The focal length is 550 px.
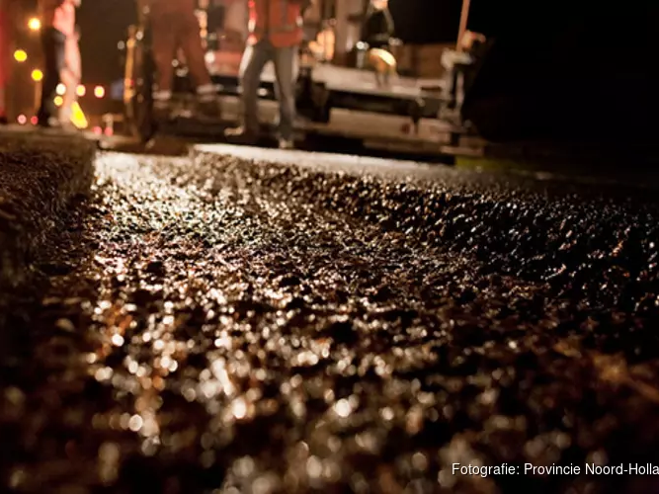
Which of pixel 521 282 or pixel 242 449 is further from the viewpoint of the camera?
pixel 521 282

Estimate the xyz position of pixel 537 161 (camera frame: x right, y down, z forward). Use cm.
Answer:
(181, -74, 483)

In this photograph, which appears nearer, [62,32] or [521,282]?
[521,282]

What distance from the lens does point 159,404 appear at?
1.53 feet

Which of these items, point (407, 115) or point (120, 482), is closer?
point (120, 482)

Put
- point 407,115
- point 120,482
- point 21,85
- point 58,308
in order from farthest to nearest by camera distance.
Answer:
point 407,115
point 21,85
point 58,308
point 120,482

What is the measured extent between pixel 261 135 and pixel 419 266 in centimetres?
397

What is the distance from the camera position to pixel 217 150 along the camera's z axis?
334 cm

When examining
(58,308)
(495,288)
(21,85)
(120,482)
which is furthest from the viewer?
(21,85)

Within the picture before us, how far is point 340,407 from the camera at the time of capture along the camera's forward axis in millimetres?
491

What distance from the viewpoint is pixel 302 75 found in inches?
252

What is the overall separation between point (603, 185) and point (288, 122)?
277 centimetres

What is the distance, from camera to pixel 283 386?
52cm

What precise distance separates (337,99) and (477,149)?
2.08m

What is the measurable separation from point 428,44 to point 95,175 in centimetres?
921

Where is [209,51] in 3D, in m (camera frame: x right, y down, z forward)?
(-1.85, -3.02, 8.53)

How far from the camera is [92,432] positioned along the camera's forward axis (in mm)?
420

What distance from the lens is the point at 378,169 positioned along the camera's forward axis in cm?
238

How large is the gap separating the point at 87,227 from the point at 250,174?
1269 mm

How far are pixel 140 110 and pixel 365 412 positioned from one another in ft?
14.1

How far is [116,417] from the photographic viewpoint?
44cm

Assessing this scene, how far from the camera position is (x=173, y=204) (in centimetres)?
154

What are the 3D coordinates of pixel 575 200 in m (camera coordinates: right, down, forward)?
(0.69, -0.13, 1.55)
